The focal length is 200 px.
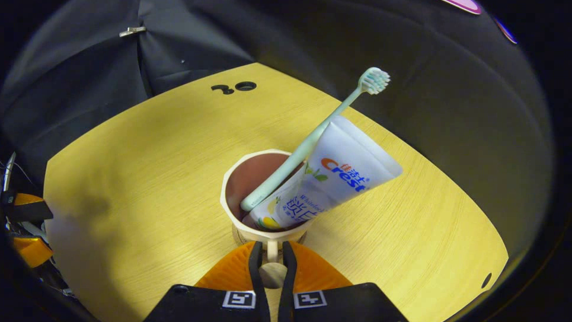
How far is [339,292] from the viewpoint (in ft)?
0.21

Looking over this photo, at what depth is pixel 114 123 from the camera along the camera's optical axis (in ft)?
1.10

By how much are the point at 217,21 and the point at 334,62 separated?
448mm

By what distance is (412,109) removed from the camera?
0.912 ft

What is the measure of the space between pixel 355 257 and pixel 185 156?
30.6cm

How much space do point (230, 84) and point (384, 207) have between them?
47.1 centimetres

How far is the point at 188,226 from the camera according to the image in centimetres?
20.9

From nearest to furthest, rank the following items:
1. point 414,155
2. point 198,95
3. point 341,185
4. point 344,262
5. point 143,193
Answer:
point 341,185 < point 344,262 < point 143,193 < point 414,155 < point 198,95

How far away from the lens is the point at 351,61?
0.30 m

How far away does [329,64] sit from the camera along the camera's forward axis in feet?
1.15

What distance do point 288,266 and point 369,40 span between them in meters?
0.35

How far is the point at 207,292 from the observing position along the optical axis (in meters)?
0.06

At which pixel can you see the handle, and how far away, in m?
(274,258), 0.117 m

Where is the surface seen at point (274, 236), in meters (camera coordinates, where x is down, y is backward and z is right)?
(0.061, -0.126, -0.008)

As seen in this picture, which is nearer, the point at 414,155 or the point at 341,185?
the point at 341,185

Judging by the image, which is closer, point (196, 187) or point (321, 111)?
point (196, 187)

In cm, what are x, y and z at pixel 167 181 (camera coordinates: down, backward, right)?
(3.8, -25.0, -18.0)

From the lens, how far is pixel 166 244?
18.7cm
